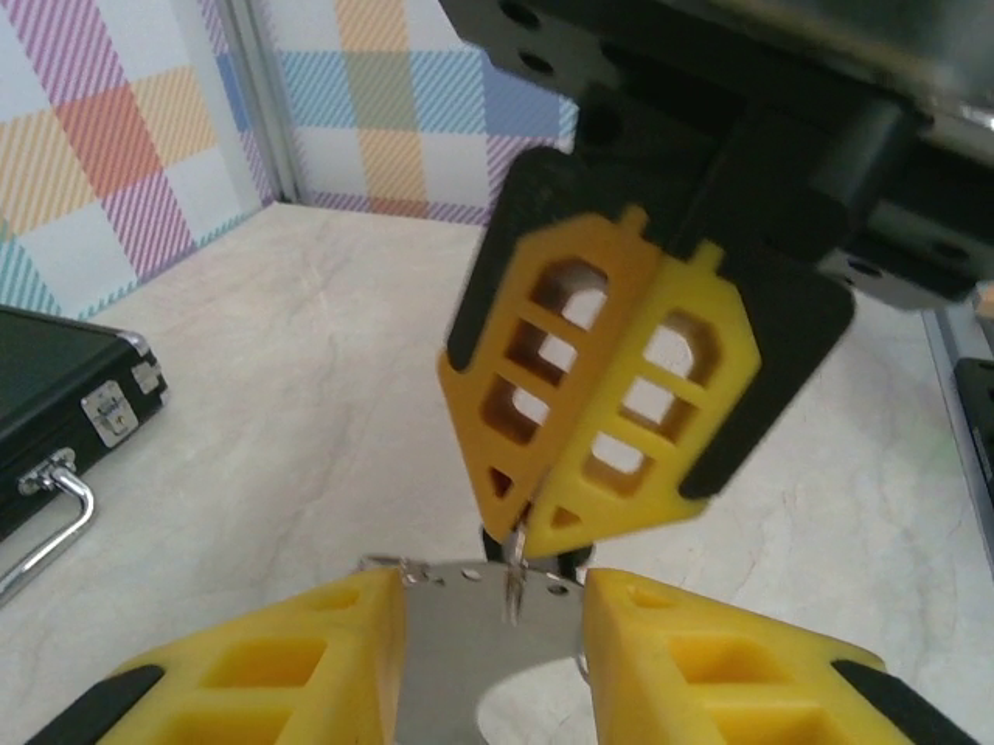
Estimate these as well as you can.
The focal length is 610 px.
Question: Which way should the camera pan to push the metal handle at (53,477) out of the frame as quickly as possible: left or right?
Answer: right

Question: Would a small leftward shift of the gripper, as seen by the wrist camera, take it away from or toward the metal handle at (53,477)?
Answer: toward

